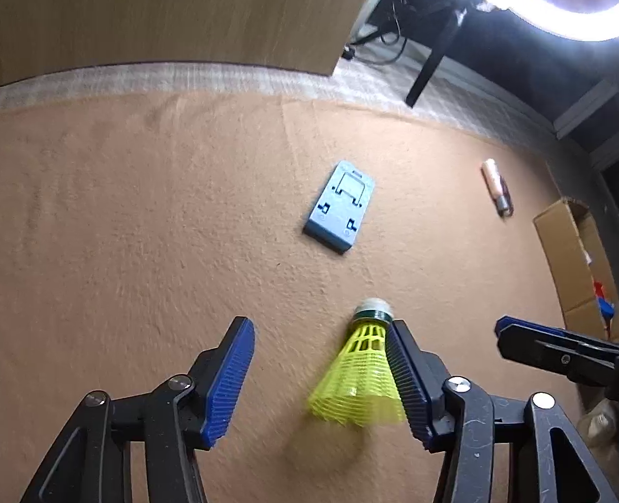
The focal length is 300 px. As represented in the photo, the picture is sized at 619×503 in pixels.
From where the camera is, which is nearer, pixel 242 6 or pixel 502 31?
pixel 242 6

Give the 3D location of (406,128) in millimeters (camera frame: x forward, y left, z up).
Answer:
(318, -111, 142)

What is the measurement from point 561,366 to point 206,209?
0.23 m

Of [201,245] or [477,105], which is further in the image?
[477,105]

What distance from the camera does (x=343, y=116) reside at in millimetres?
283

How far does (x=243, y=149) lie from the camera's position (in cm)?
22.4

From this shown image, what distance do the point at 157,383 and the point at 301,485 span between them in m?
0.10

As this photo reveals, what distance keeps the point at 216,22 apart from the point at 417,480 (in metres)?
0.43

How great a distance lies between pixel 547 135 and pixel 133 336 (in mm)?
1062

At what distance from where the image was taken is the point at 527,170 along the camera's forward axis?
0.44 meters

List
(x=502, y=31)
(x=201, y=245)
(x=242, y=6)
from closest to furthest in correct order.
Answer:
(x=201, y=245) < (x=242, y=6) < (x=502, y=31)

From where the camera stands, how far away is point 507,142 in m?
0.46

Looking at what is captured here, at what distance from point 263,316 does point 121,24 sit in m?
0.29

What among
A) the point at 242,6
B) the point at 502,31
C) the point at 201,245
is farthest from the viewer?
the point at 502,31

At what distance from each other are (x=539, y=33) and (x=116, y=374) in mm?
880

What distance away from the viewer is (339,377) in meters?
0.14

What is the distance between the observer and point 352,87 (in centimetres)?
32.0

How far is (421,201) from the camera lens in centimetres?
27.6

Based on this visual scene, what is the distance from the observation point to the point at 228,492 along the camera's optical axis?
0.13 m

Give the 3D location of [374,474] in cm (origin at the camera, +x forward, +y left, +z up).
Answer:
(16.1, -4.2, -15.1)

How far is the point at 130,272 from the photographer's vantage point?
16.1 centimetres

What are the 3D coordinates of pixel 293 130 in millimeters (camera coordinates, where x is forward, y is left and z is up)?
(251, 15, 106)

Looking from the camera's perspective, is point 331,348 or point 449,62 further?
point 449,62
